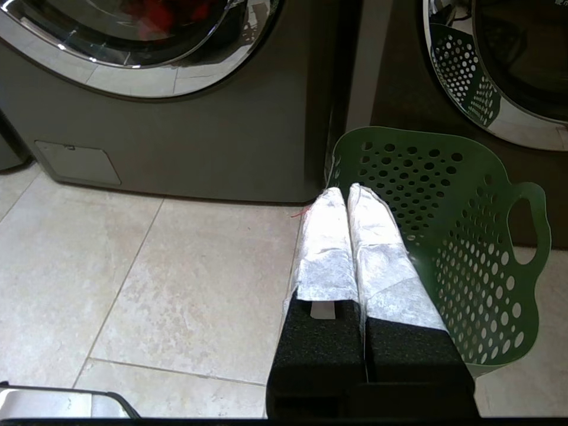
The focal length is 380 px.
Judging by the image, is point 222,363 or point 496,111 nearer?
point 496,111

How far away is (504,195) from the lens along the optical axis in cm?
55.6

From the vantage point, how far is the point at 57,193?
3.244 feet

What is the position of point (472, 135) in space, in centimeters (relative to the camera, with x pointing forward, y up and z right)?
(63.6, 13.3, 32.5)

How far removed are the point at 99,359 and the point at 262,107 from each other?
21.94 inches

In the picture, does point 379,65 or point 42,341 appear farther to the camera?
point 42,341

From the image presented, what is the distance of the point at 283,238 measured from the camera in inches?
35.39

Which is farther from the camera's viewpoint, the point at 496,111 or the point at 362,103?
the point at 362,103

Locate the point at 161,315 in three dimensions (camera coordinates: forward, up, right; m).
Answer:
(0.787, -0.206, -0.243)

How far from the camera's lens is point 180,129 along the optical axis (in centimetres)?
77.8

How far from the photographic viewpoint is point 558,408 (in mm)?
651

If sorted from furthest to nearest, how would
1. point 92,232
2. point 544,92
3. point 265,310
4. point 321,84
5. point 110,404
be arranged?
point 92,232, point 265,310, point 321,84, point 544,92, point 110,404

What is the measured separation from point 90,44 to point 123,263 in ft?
1.439

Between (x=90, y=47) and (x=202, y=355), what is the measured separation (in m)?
0.578

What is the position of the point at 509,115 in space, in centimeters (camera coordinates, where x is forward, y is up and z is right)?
(57.8, 15.5, 35.7)

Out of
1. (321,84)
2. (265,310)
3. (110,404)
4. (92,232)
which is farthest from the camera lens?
(92,232)

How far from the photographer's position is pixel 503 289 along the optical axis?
1.722 feet

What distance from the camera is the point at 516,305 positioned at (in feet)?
1.618

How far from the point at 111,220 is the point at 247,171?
0.351m

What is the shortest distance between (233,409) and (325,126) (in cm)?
55.1

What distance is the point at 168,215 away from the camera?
0.945 meters

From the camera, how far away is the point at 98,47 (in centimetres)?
67.1

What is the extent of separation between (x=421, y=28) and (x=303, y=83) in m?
0.217
